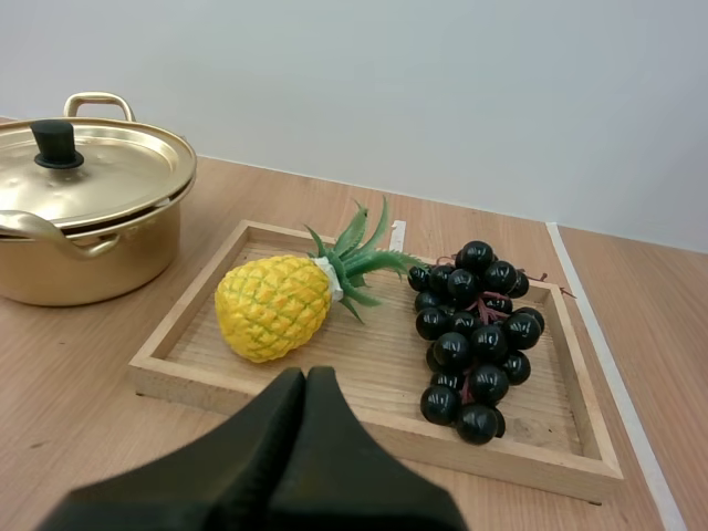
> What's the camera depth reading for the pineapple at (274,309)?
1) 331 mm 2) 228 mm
2)
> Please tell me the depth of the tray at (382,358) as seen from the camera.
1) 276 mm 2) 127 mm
1)
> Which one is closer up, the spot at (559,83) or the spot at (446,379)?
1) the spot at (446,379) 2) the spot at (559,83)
1)
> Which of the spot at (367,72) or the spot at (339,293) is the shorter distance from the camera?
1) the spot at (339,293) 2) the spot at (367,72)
1)
